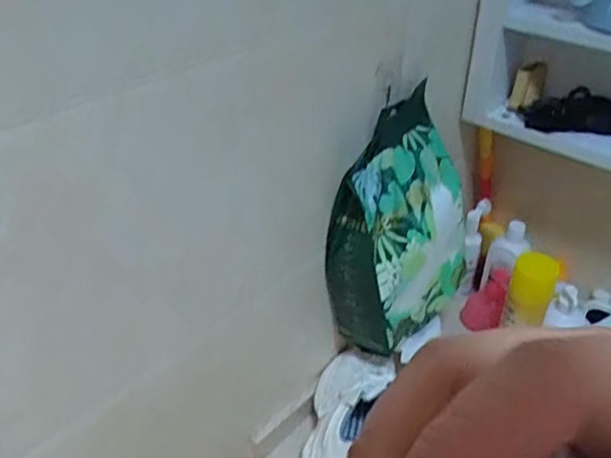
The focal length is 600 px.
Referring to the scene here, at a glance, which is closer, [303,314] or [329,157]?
[329,157]

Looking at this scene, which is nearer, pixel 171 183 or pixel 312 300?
pixel 171 183

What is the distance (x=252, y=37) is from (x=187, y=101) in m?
0.132

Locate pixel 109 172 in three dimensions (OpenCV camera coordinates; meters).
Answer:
(-0.247, -0.072, 0.766)

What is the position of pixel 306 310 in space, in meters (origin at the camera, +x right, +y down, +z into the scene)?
(0.001, 0.121, 0.896)

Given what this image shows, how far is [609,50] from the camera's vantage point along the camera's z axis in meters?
0.672

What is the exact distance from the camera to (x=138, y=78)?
0.691 meters

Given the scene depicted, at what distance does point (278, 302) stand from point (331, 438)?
0.682 feet

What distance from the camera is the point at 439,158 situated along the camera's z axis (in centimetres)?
79.4

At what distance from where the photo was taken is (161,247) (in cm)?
82.5

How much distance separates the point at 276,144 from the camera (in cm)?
74.1

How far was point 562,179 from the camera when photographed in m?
0.865

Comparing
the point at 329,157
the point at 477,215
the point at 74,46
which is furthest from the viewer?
the point at 477,215

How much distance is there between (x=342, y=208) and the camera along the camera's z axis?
0.769m

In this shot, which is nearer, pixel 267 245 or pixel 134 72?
pixel 134 72

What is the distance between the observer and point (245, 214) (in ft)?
2.676

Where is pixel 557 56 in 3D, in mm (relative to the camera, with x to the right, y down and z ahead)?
(313, -214, 734)

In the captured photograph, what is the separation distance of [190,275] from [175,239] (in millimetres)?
57

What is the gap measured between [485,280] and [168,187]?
536 mm

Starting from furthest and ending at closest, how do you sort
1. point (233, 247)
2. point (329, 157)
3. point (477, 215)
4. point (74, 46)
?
point (477, 215) → point (233, 247) → point (329, 157) → point (74, 46)

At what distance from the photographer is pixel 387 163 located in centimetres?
75.2

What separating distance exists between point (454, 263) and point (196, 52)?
0.457 m

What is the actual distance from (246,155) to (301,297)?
243 millimetres
